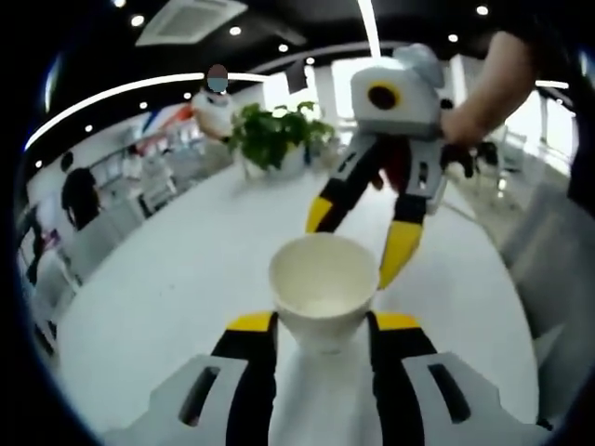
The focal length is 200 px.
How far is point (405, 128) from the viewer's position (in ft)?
0.463

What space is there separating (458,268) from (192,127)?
5.529 metres

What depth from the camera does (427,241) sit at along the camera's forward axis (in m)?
0.302

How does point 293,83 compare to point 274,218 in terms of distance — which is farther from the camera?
point 293,83

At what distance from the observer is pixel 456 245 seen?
277 millimetres

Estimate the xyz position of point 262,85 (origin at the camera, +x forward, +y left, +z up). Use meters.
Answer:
(4.402, 1.586, 4.069)

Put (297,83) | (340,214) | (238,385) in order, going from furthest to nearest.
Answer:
(297,83)
(340,214)
(238,385)

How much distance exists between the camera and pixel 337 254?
0.450ft

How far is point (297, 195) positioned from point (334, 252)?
42.2 cm

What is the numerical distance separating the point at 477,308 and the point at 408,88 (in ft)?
0.833

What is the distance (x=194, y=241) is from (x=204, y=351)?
1.011 feet

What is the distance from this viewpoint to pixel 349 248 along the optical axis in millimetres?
134

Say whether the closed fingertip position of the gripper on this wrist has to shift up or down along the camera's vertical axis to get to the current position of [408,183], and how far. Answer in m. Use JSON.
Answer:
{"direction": "up", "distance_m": 0.086}

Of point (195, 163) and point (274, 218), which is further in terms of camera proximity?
point (195, 163)

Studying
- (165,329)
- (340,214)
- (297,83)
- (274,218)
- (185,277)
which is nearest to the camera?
(340,214)

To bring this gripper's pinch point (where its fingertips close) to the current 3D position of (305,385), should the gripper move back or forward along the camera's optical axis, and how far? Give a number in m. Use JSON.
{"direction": "forward", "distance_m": 0.024}

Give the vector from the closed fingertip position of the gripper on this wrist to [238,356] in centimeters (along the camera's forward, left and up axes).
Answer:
(-6.0, 3.0, -0.2)

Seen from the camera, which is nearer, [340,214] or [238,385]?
[238,385]

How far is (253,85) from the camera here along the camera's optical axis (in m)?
4.437

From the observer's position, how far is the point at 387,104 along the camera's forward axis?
0.425ft

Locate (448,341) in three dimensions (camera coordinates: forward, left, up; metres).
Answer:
(0.155, -0.142, -0.123)

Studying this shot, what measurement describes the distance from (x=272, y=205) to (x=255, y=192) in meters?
0.155

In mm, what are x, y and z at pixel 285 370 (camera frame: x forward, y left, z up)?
(165, 33, -146)

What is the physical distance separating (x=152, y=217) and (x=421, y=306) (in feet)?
3.226

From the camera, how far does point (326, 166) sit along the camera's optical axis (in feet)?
2.418

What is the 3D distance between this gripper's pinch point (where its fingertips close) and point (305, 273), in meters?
0.023

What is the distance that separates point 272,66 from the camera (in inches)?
145.63
